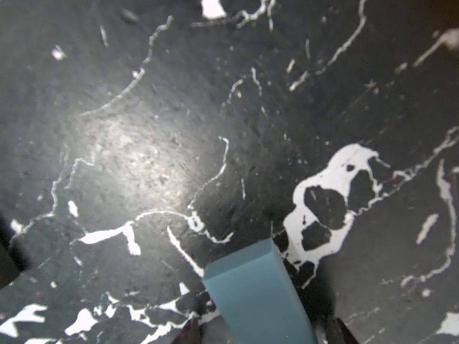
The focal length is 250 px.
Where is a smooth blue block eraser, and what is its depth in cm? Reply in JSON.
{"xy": [247, 281], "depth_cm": 7.9}
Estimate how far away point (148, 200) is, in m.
0.080
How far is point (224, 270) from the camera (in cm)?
7.8
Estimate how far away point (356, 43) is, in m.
0.068
